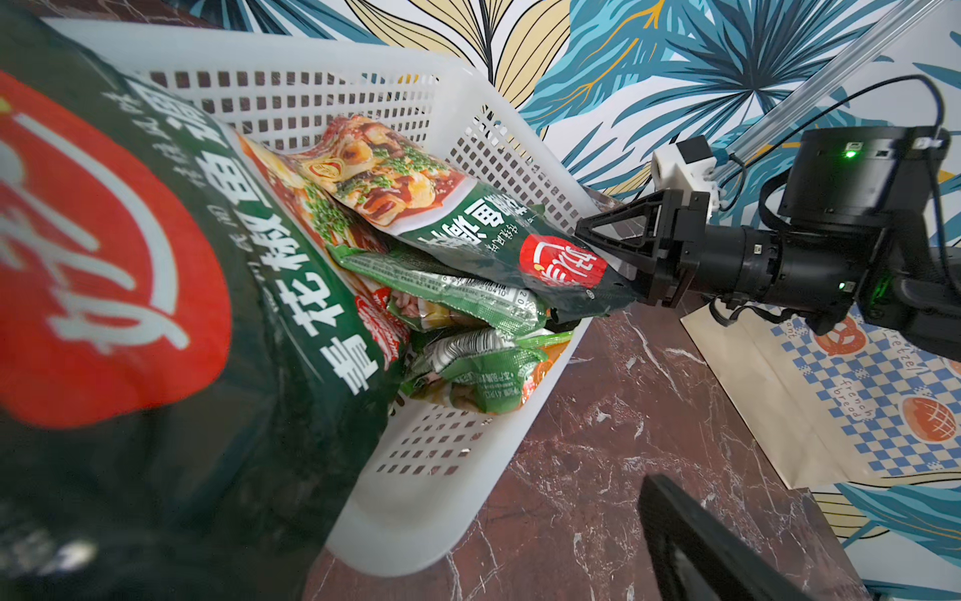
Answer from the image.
**Is the green packet at [405, 270] further left than the gripper is? Reply YES or NO.**
YES

**If the end effector should aim straight at the white basket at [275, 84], what in-plane move is needed? Answer in cm. A rough figure will do. Number only. Use signs: + is left and down.**
[+13, -11]

**Would moving the gripper 5 cm in its pointing direction leave it still before the green packet at [405, 270]? Reply YES or NO.**
YES

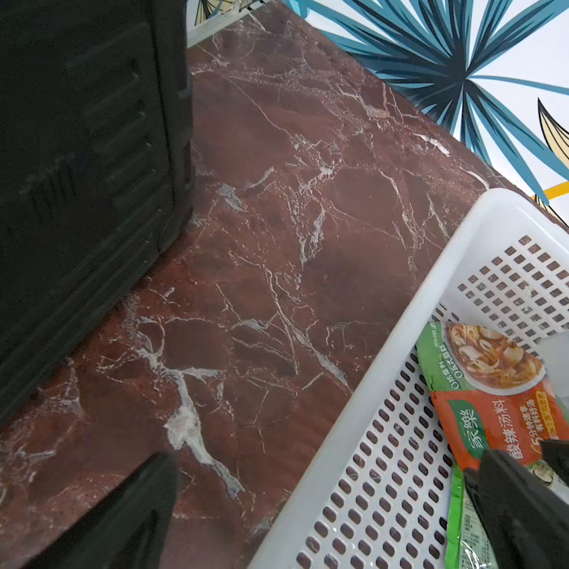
**Is the white basket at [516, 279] further left than the gripper is? Reply YES or NO.**
NO

**Would moving the gripper 10 cm in its pointing direction leave it still before the white basket? Reply YES or NO.**
YES

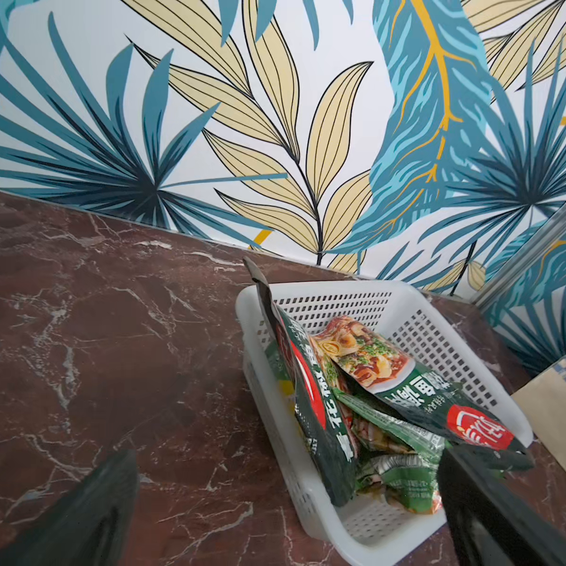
**Is the white basket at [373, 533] further left than the gripper is? Reply YES or NO.**
NO

**Would moving the gripper 20 cm in its pointing direction leave it still before the white basket? Reply YES or NO.**
NO

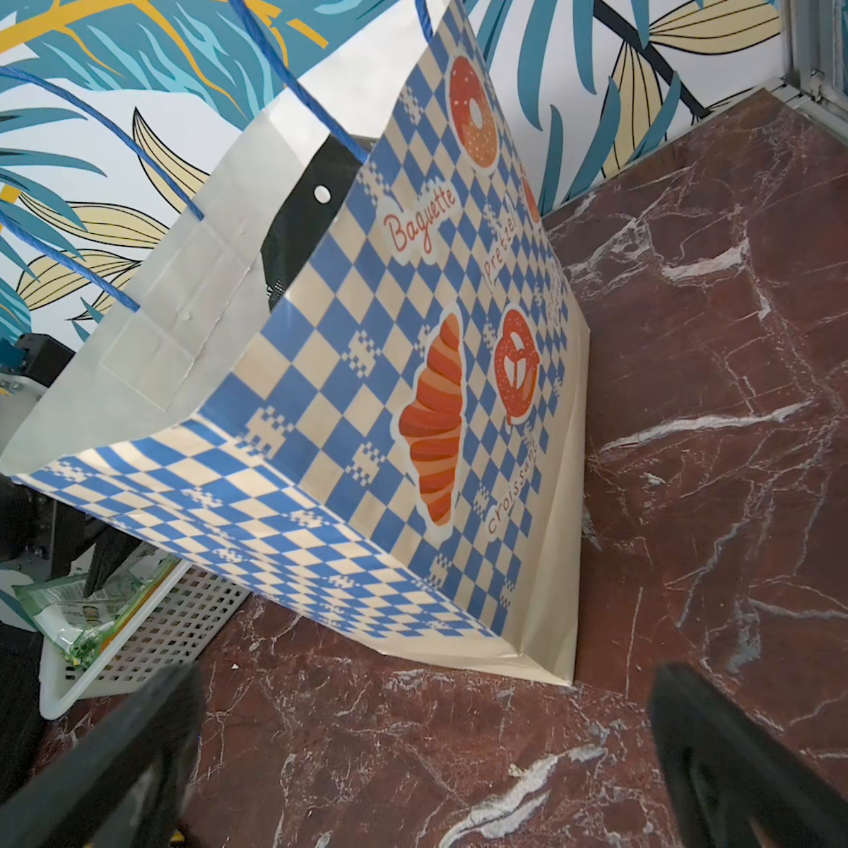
**Is the white basket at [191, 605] further left than the gripper is? Reply YES or NO.**
YES

**Would moving the gripper 10 cm in its pointing direction leave it still before the white basket? Reply YES or NO.**
YES

